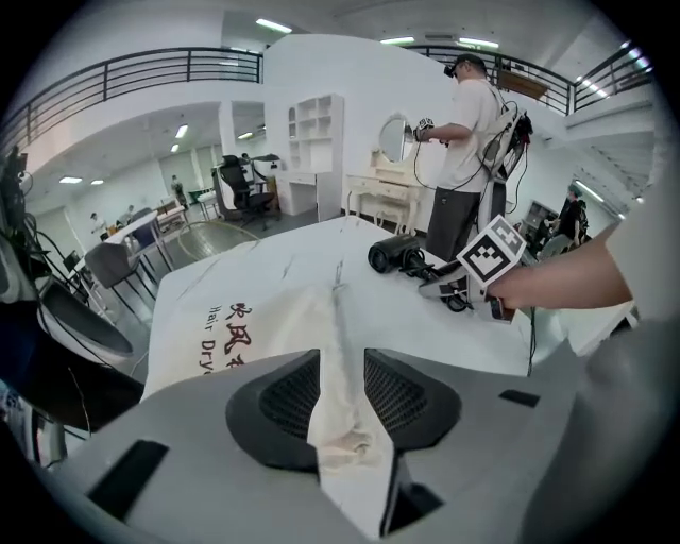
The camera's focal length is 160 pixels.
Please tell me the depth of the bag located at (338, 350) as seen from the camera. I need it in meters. 0.179 m
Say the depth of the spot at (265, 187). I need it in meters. 2.644 m
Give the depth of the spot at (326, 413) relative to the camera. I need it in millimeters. 129 mm
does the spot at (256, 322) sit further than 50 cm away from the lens Nope
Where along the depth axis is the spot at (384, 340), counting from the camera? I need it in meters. 0.240 m
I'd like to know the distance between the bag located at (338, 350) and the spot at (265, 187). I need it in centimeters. 329.4 cm
